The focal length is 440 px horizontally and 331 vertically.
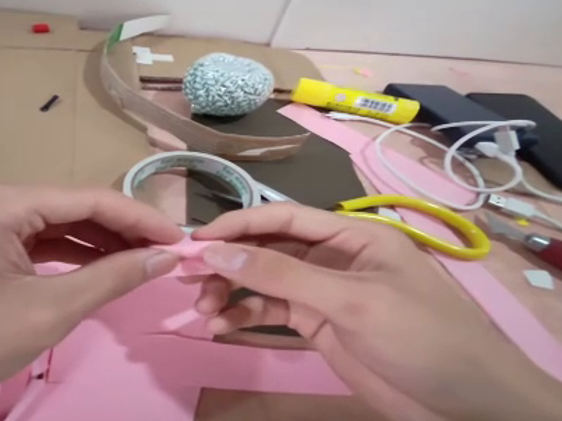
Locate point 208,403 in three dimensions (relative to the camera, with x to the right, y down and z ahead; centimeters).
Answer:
(-3.6, 12.1, 22.2)

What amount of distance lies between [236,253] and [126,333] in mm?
91

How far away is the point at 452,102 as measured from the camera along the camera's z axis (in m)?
0.496

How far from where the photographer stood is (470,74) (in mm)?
636

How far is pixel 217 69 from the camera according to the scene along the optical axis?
35.2 centimetres

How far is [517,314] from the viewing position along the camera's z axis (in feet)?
1.116

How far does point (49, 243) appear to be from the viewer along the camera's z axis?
187mm

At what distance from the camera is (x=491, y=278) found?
0.358m

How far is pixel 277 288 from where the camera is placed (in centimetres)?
18.1

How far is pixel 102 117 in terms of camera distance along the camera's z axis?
0.329 metres

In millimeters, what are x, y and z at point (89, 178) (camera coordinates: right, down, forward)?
(-135, -28, 292)

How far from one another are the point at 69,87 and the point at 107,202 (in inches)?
10.11

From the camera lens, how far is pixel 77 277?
146mm

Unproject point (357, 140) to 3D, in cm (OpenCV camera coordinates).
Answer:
(6.4, -8.5, 43.3)
